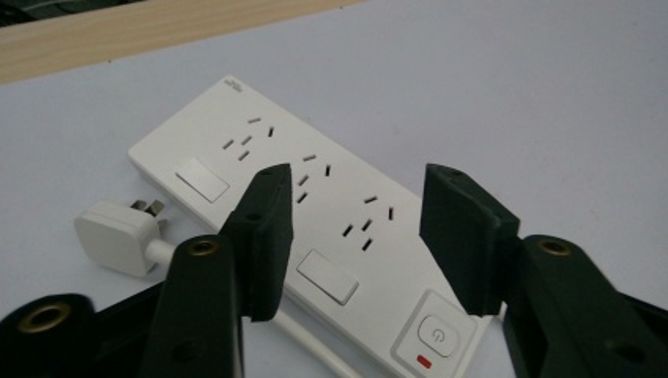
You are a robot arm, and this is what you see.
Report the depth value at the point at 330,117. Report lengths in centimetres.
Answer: The depth is 25.0 cm.
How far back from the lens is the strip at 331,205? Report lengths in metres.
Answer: 0.189 m or so.
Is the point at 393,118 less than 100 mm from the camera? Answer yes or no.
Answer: no
